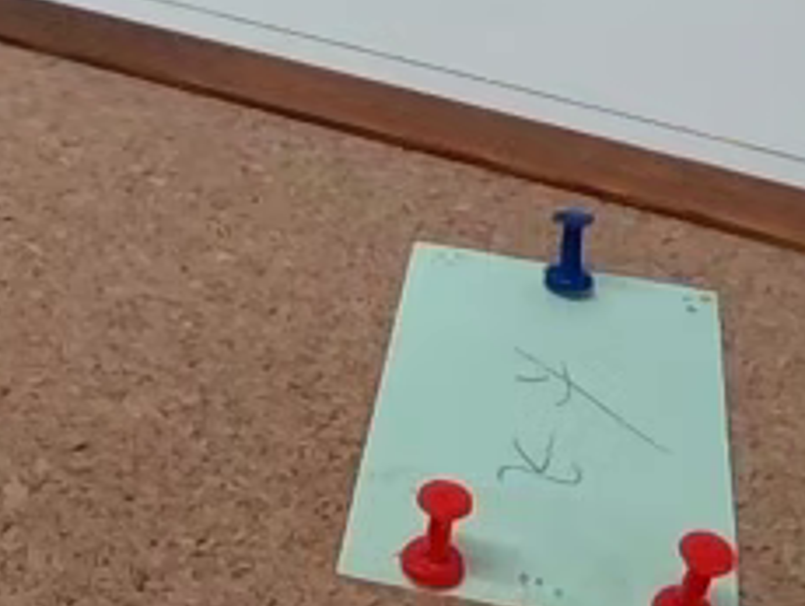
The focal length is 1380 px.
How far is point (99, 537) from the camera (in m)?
0.177
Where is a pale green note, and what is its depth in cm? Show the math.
Location: (575, 411)
Endpoints: (377, 405), (731, 474)
Apparent size = sqrt((731 - 377)^2 + (474 - 405)^2) = 361 px
Actual size: about 5.1 cm
Depth = focal length * actual size / apparent size = 1380 * 5.1 / 361 = 19.5 cm
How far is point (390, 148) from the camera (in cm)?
25.9
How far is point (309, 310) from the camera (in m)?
0.217
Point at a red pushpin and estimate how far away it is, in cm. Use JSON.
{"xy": [684, 604], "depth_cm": 17.3}
